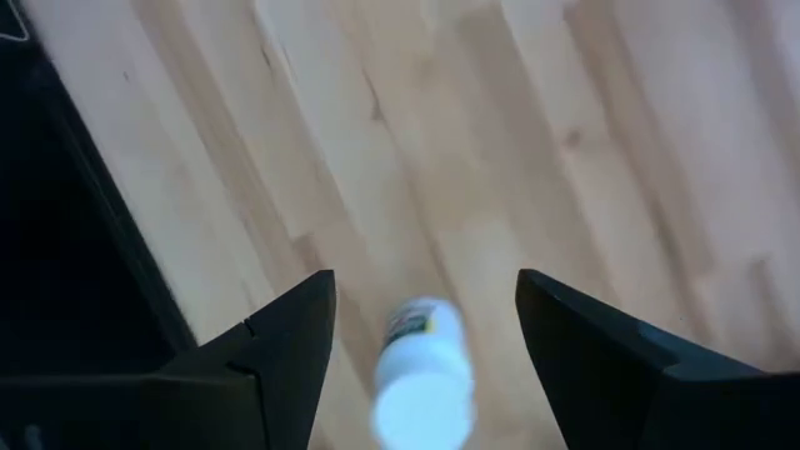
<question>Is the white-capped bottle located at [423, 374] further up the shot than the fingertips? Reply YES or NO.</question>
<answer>NO</answer>
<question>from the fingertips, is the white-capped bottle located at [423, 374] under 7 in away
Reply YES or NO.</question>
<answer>YES</answer>
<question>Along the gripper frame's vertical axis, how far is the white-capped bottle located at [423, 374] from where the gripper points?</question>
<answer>down 2.7 in</answer>
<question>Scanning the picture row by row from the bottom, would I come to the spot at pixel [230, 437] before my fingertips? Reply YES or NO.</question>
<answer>YES</answer>
